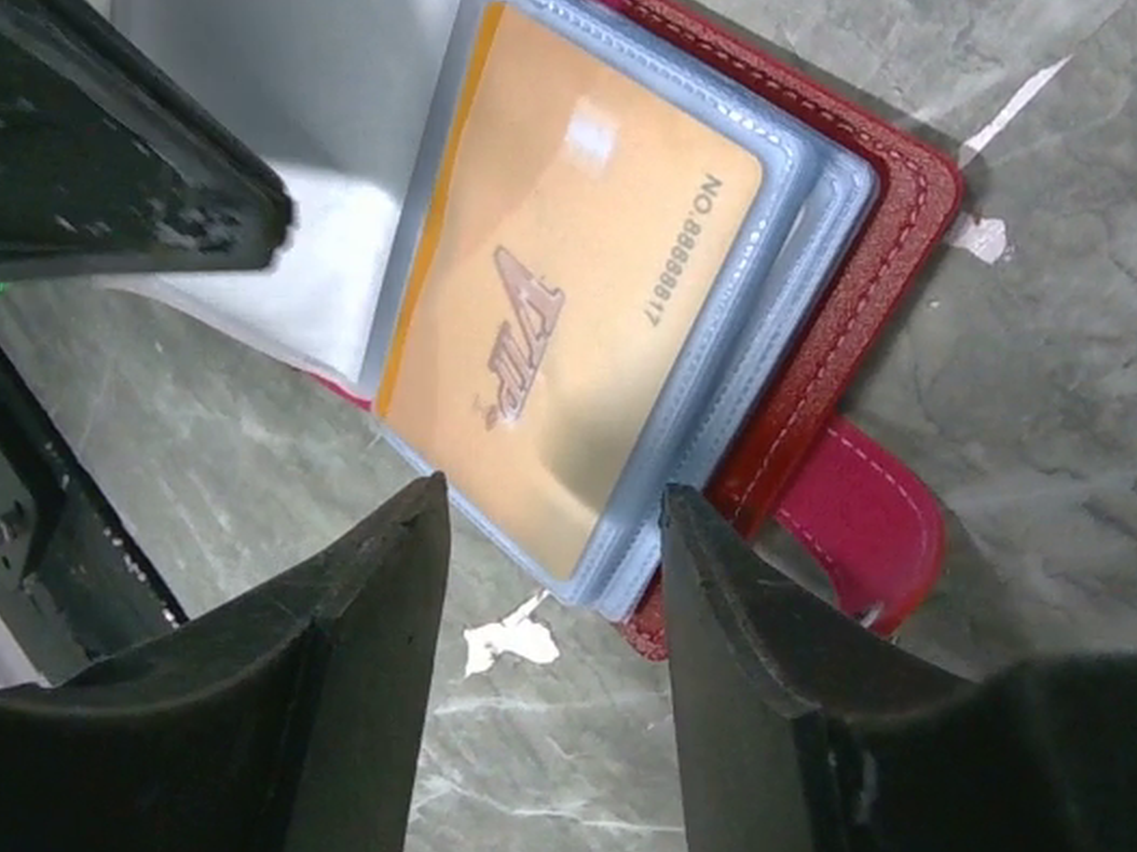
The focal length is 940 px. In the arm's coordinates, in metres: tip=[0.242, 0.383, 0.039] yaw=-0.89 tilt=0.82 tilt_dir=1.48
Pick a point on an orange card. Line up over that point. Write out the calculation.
Orange card: pixel (583, 322)
Going straight down, the gripper lands at: (590, 477)
Offset right in the image ≈ -0.002 m
Offset up in the image ≈ 0.026 m
Image right, in the arm's axes = (cos(yaw), sin(yaw)) = (cos(-0.89), sin(-0.89)) = (0.629, -0.777)
Image up, in the arm's axes = (-sin(yaw), cos(yaw)) = (0.777, 0.629)
Move = offset right × image right + offset up × image up = -0.002 × (0.629, -0.777) + 0.026 × (0.777, 0.629) = (0.019, 0.018) m
Goal = tip + move = (0.242, 0.383) + (0.019, 0.018) = (0.261, 0.401) m
Distance to move = √(0.019² + 0.018²) = 0.026 m
Lined up before the move (within 0.02 m)? 0.026 ≥ 0.02, so no
